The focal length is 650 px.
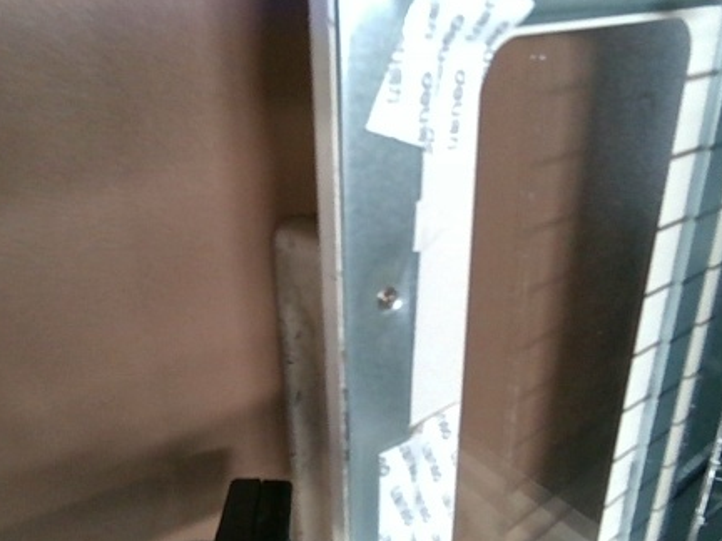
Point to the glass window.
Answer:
(554, 301)

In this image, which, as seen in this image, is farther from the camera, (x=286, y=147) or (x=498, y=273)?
(x=498, y=273)

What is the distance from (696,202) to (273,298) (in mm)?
148

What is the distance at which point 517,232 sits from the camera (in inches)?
9.15

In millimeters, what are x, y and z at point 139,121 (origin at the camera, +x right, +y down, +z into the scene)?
(-46, -31, 131)

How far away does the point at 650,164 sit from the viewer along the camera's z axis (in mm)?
215

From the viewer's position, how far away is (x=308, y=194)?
16.5cm

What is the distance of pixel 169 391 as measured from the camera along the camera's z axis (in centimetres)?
15.4

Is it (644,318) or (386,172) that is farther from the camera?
(644,318)

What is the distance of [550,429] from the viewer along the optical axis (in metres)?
0.294

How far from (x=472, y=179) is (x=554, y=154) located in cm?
9.7

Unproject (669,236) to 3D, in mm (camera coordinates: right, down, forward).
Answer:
(102, -11, 221)

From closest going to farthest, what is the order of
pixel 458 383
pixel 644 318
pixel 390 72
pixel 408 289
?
pixel 390 72 → pixel 408 289 → pixel 458 383 → pixel 644 318

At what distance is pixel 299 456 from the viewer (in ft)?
0.590

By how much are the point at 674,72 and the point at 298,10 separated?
119 mm

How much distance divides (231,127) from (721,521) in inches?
12.84

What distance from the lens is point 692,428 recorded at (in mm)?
280

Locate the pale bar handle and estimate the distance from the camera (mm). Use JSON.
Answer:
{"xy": [296, 333], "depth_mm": 163}

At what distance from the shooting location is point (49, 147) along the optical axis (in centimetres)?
12.0
